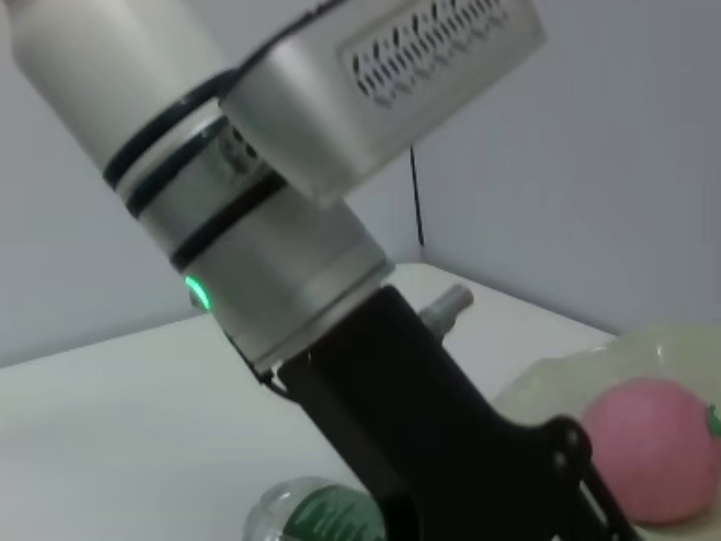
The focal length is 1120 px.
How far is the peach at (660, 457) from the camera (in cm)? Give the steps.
Physical size ~ 6.5 cm
Endpoints: (630, 381), (686, 521)
Apparent size = sqrt((686 - 630)**2 + (521 - 381)**2) = 151 px
Distance from the camera = focal length * physical size / apparent size = 1120 * 6.5 / 151 = 48.2 cm
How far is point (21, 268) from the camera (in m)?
0.867
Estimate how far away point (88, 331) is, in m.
0.900
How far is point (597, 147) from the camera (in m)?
0.708
